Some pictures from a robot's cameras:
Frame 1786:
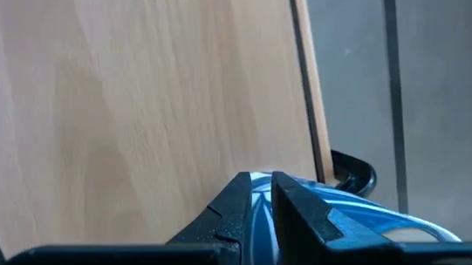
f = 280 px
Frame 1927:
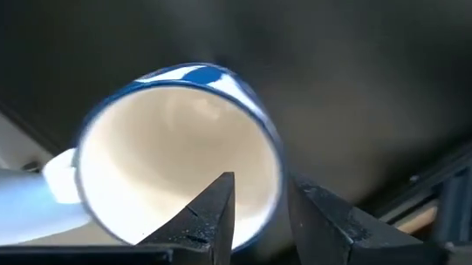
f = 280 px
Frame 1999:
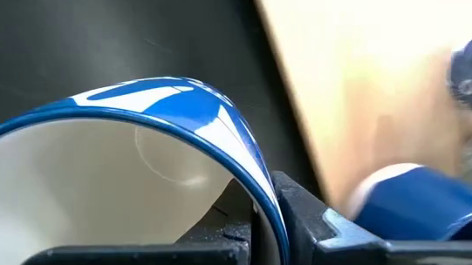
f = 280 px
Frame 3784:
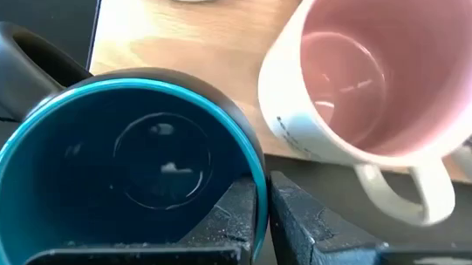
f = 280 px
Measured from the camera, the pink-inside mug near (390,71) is 20.2cm away.
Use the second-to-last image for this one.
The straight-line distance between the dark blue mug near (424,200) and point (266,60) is 16.4cm.
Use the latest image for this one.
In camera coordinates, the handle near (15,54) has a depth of 10.4cm.
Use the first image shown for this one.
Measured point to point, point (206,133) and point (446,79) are 178.7cm apart.
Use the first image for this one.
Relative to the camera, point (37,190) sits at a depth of 15.3cm.
